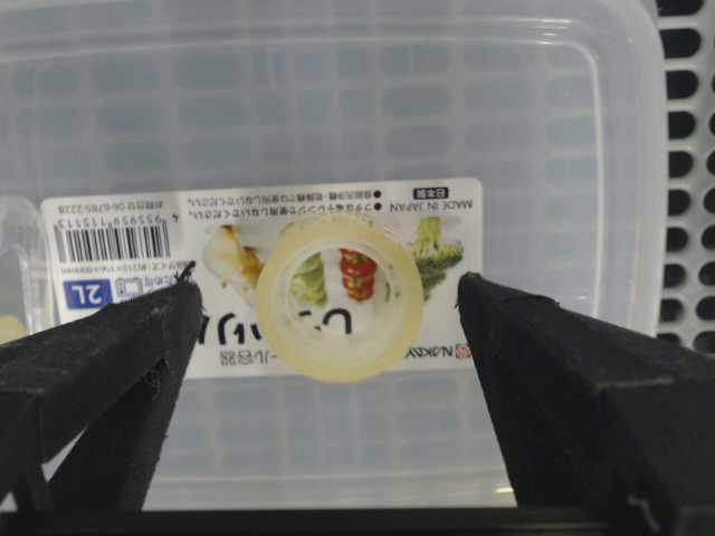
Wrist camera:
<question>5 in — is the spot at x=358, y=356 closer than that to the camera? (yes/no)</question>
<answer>No.</answer>
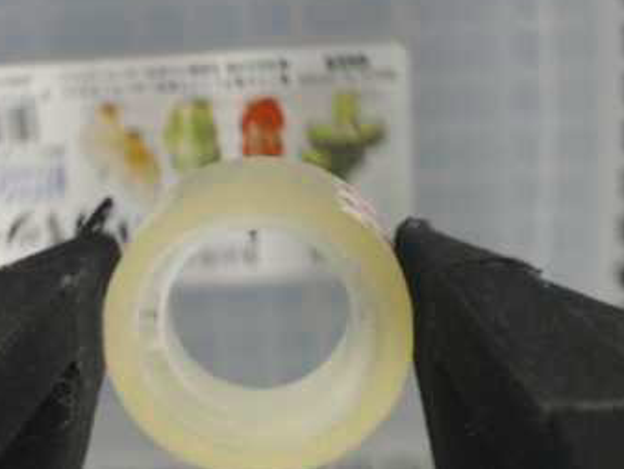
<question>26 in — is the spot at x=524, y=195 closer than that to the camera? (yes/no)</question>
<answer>Yes.</answer>
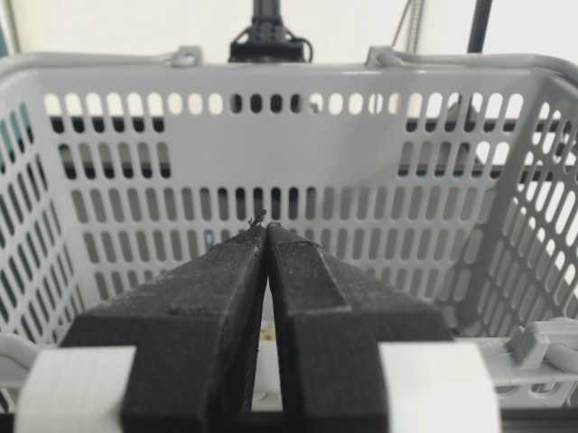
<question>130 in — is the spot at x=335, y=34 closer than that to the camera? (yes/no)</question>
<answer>Yes.</answer>
